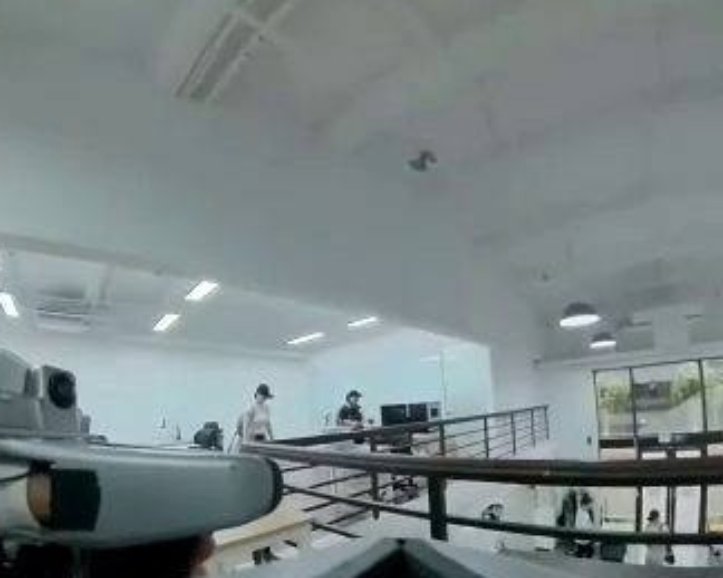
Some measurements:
- For the point at (244, 184) and the point at (654, 331), which is farther from the camera?
- the point at (654, 331)
- I want to know how far the point at (572, 172) is from the point at (552, 141). (in feet)
- 1.9 ft
- Is it the point at (581, 242) or the point at (376, 224) that's closer to the camera?
- the point at (376, 224)
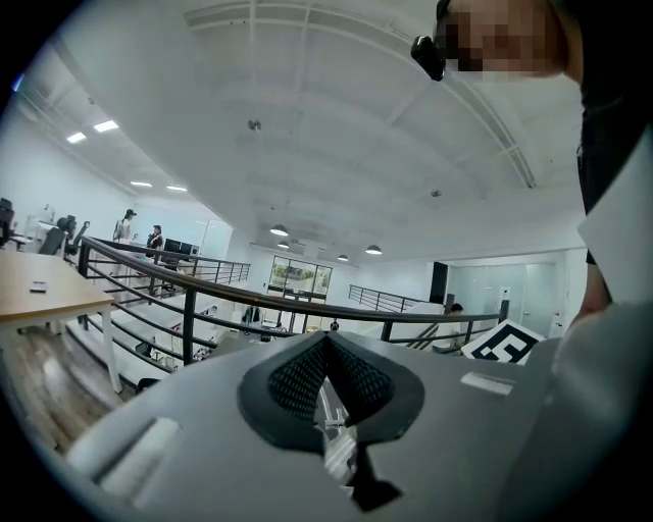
- For the point at (431, 245) and the point at (436, 201), which is farther from the camera?
- the point at (431, 245)
- I want to know how far the point at (356, 202) is from the point at (436, 201). (in feet)
- 7.6 ft
- Is it the point at (311, 281) or the point at (356, 202) that's closer to the camera?
- the point at (356, 202)
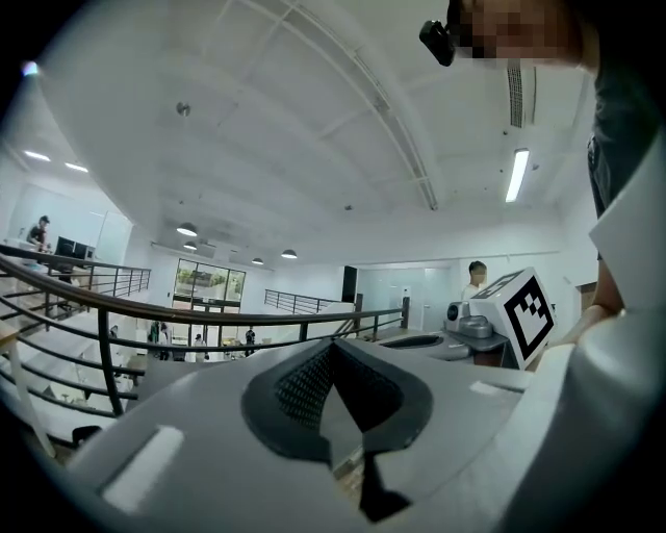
- For the point at (390, 210) and the point at (404, 320), which is farther from the camera?
- the point at (390, 210)
- I want to know how far the point at (390, 210) is from the point at (463, 239). (in feet)
- 6.9 ft
- Is it the point at (463, 239) or the point at (396, 209) that's closer to the camera?
- the point at (463, 239)
